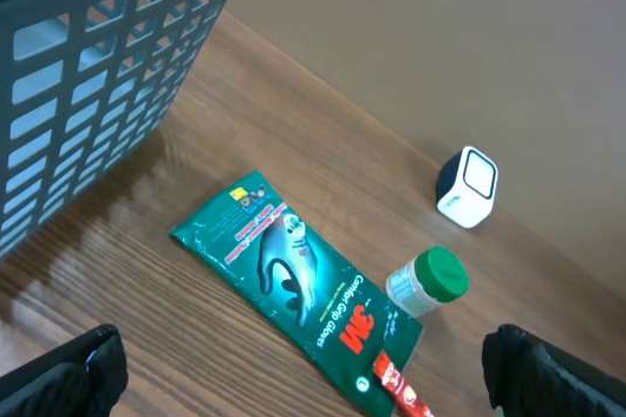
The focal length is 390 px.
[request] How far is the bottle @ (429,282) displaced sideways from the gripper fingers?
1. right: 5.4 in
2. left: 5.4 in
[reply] 1
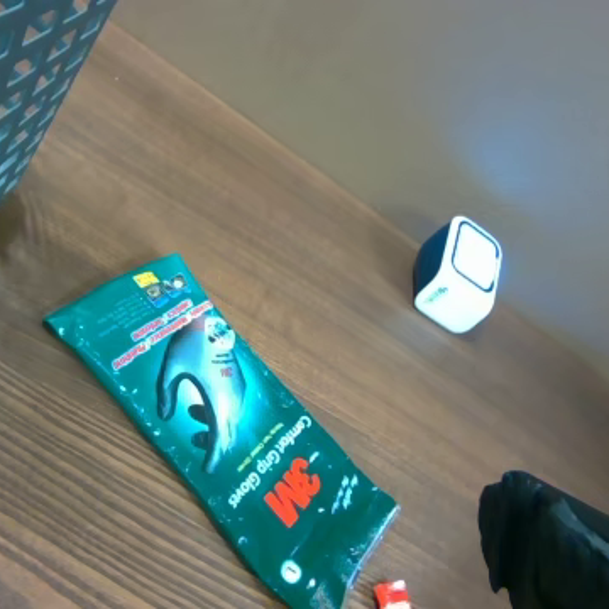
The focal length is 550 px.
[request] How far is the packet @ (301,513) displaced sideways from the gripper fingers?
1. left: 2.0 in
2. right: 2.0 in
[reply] 2
